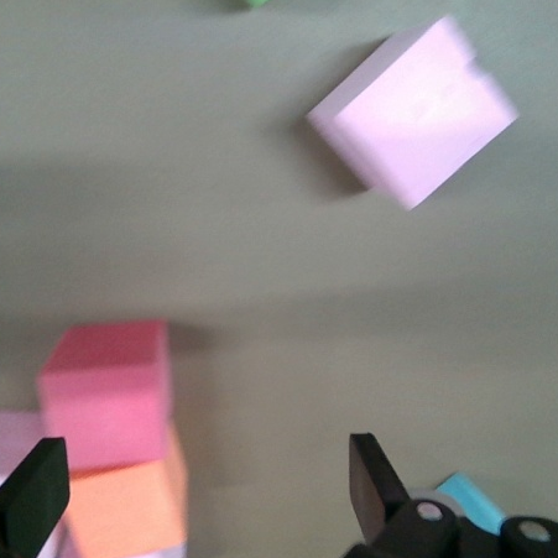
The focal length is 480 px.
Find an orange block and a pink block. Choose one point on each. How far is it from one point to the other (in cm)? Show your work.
Orange block: pixel (128, 511), depth ≈ 26.4 cm
Pink block: pixel (105, 376), depth ≈ 24.0 cm
Difference across the image ≈ 8.1 cm
Depth difference = 26.4 − 24.0 = 2.4 cm
Distance = √(difference across the image² + depth difference²) = √(8.1² + 2.4²) = 8.4 cm
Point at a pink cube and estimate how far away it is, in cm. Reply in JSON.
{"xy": [0, 437], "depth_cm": 28.8}
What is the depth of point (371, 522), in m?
0.124
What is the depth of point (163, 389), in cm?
27.4
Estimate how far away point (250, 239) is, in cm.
28.9
